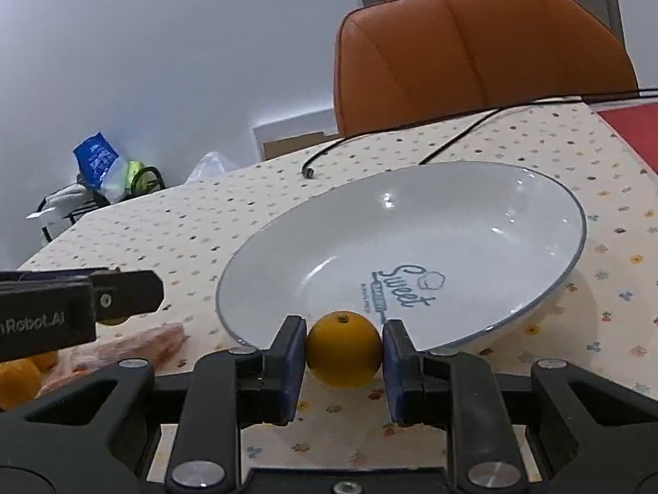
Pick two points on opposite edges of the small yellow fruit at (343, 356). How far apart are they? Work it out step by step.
Actual span ~ 2.1 cm
Endpoints: (343, 311), (343, 387)
Span in the image = 387 - 311 = 76 px
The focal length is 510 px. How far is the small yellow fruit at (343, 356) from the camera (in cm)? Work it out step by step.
Distance from the camera = focal length * actual span / span in the image = 510 * 2.1 / 76 = 14.1 cm
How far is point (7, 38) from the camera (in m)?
1.87
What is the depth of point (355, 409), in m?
0.22
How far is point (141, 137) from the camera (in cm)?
196.8
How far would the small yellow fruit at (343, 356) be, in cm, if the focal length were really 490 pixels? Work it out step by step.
Distance from the camera = focal length * actual span / span in the image = 490 * 2.1 / 76 = 13.5 cm
